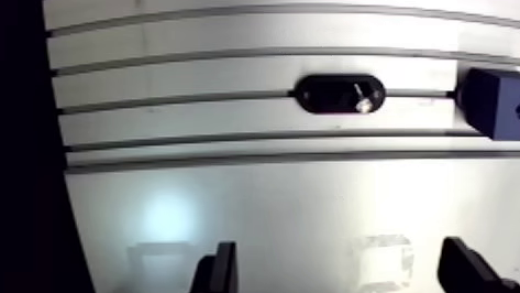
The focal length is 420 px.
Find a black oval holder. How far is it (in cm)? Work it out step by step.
Position in the image: (327, 94)
Opposite edges: (338, 74), (338, 114)
Size in the image = 114 − 74 = 40 px
Physical size ≈ 4.6 cm
Depth = focal length × physical size ÷ size in the image = 420 × 4.6 ÷ 40 = 48.3 cm
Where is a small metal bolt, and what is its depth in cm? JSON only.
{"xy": [361, 98], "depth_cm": 46.4}
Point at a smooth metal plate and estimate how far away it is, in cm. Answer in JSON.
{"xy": [275, 210], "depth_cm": 53.0}
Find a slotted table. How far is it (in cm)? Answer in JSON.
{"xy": [242, 68], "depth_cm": 46.2}
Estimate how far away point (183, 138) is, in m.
0.502
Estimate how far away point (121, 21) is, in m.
0.438
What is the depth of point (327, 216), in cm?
53.6
